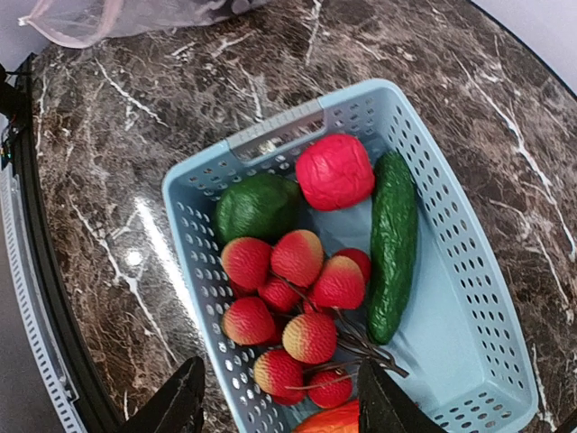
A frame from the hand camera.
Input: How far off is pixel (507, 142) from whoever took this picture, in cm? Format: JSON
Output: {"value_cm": 26.8}
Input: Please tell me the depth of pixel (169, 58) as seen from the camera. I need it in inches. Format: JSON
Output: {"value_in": 15.6}
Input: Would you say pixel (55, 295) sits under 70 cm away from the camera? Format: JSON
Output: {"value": true}
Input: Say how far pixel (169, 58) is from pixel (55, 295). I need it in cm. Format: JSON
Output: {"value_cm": 37.9}
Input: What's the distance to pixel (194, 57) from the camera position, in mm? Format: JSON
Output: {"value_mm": 384}
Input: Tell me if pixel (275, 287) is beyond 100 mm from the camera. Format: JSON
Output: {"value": true}
